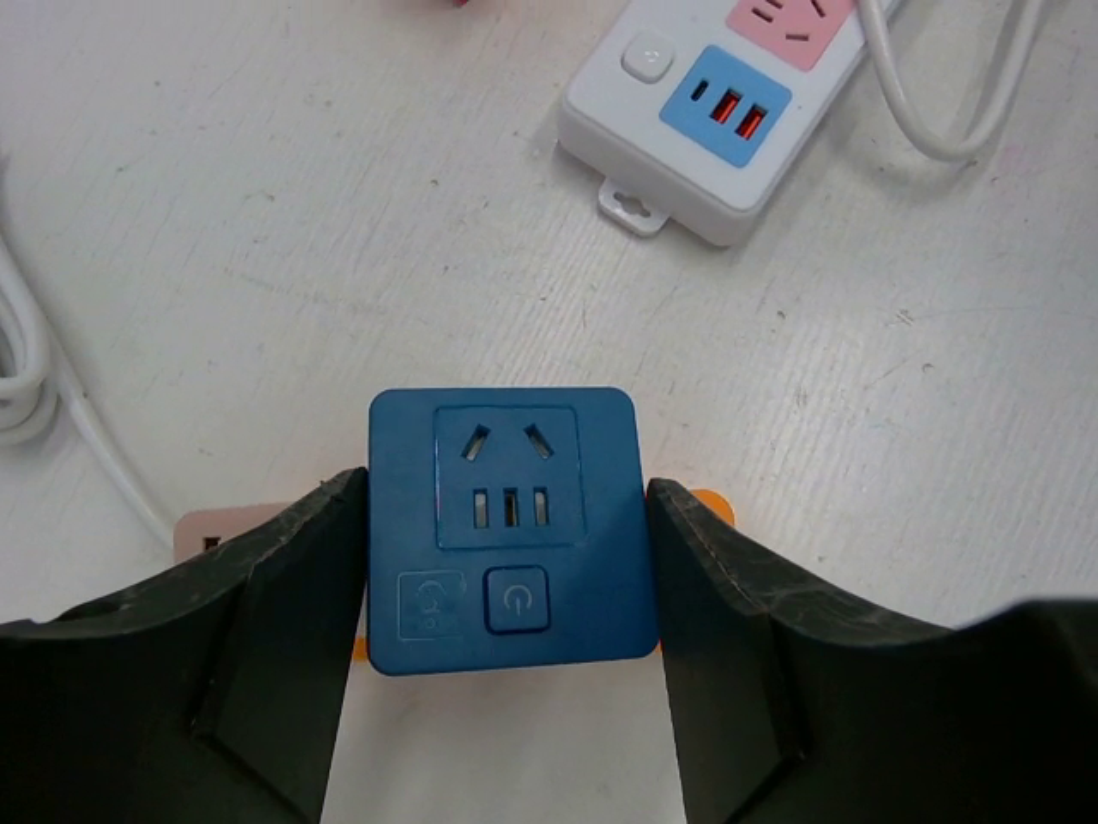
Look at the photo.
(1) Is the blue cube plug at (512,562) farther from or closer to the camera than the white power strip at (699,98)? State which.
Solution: closer
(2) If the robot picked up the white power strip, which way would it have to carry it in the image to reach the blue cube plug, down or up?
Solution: down
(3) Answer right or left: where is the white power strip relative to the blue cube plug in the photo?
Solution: right
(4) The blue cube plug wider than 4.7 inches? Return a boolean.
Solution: false
